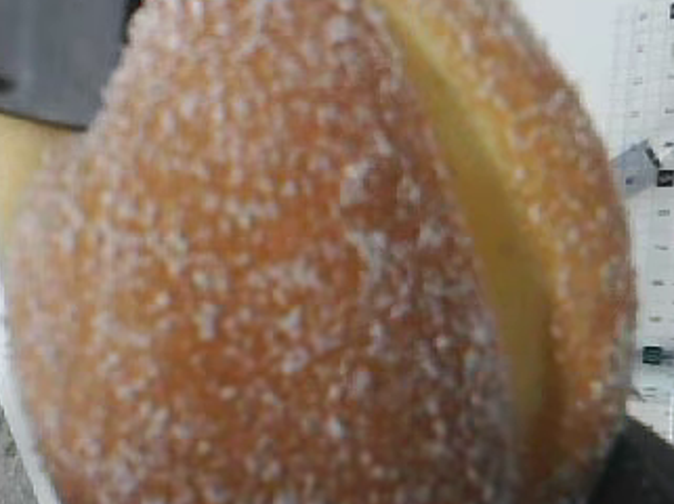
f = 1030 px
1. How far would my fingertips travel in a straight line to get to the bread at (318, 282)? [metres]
Roughly 0.044 m.
